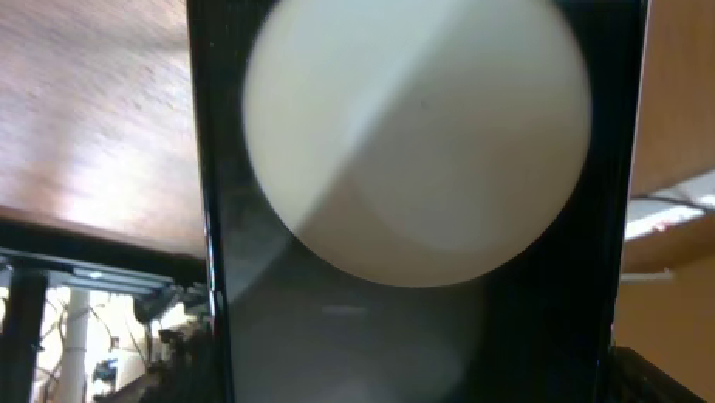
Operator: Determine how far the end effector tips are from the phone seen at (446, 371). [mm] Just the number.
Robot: 9
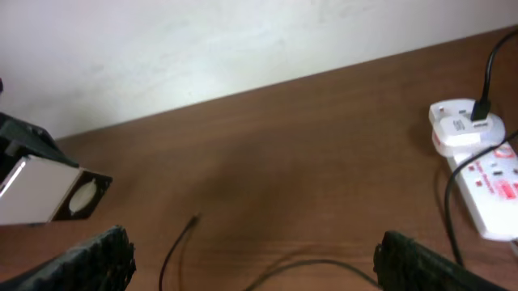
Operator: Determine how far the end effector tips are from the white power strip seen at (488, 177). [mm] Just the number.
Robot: 350
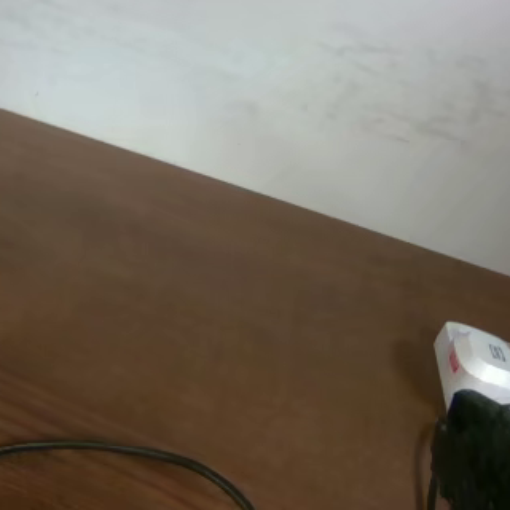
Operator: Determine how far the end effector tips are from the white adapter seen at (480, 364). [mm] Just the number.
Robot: 309
